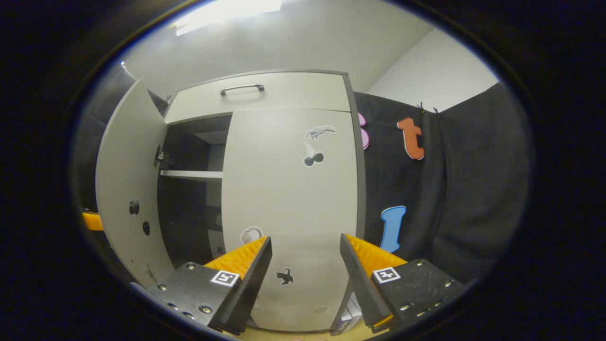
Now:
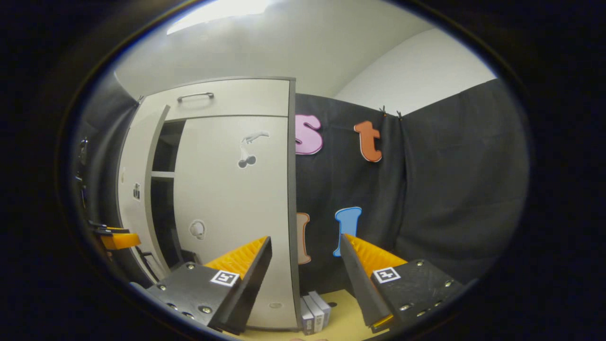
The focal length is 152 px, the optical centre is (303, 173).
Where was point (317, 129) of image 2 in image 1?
[363, 125]
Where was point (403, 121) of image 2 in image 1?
[440, 117]
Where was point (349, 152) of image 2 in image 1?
[394, 150]
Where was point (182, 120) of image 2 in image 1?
[228, 114]
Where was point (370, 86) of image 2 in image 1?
[402, 82]
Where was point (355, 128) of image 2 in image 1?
[398, 124]
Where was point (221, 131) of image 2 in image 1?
[279, 125]
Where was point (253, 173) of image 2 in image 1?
[321, 172]
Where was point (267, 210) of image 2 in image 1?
[336, 212]
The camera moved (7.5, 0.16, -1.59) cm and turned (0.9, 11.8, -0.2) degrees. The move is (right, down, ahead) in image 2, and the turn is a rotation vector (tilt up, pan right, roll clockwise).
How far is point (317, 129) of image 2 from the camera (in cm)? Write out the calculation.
In image 1: (363, 125)
Lens distortion: too large to triangulate
Depth ≈ 72.1 cm
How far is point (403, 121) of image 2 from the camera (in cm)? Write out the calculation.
In image 1: (440, 117)
Lens distortion: too large to triangulate
Depth ≈ 83.0 cm
